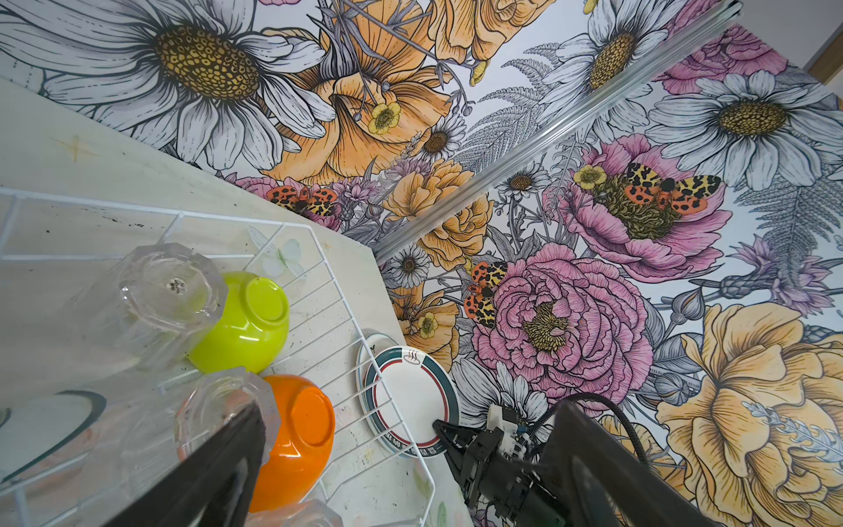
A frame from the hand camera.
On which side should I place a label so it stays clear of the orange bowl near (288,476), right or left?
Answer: right
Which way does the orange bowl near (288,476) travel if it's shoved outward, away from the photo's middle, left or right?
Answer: left
